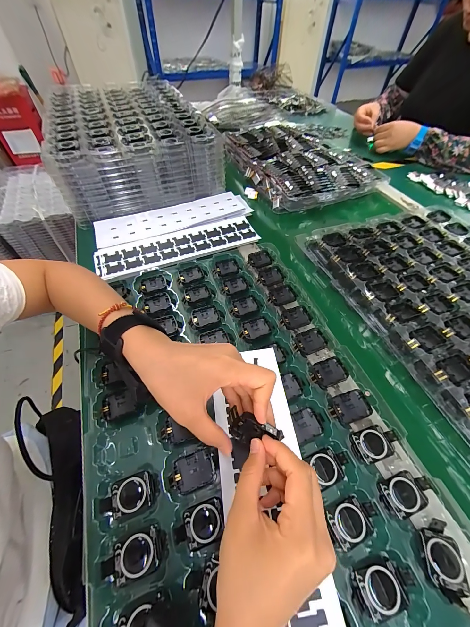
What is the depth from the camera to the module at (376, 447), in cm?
27.4
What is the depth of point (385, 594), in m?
0.205
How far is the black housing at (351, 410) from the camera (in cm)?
29.3
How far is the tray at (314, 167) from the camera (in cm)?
70.1
